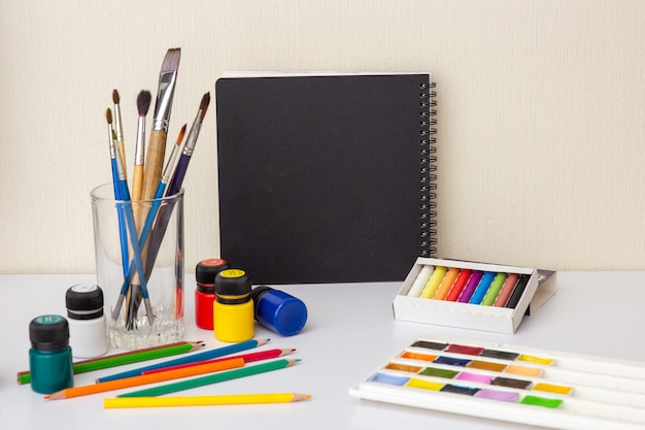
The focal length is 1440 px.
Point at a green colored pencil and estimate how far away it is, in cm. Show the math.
Pixel: (125, 358)
Edges: (18, 378), (203, 343)
Apparent size = √((203 - 18)² + (378 - 343)²) = 188 px
True size ≈ 16.4 cm
Depth = focal length · true size / apparent size = 1440 · 16.4 / 188 = 125.6 cm
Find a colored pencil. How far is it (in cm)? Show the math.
Pixel: (202, 399)
Edges: (103, 403), (309, 397)
Apparent size = √((309 - 103)² + (403 - 397)²) = 206 px
True size ≈ 16.7 cm
Depth = focal length · true size / apparent size = 1440 · 16.7 / 206 = 116.7 cm
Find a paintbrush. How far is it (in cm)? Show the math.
Pixel: (137, 176)
Edges: (127, 319), (143, 92)
Apparent size = √((143 - 127)² + (319 - 92)²) = 228 px
True size ≈ 20.6 cm
Depth = focal length · true size / apparent size = 1440 · 20.6 / 228 = 130.1 cm
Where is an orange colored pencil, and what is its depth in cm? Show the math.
Pixel: (145, 378)
Edges: (44, 397), (242, 362)
Apparent size = √((242 - 44)² + (397 - 362)²) = 201 px
True size ≈ 16.8 cm
Depth = focal length · true size / apparent size = 1440 · 16.8 / 201 = 120.4 cm
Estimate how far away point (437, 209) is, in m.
1.518
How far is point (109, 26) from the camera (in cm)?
147.6
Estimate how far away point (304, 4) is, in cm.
147.4
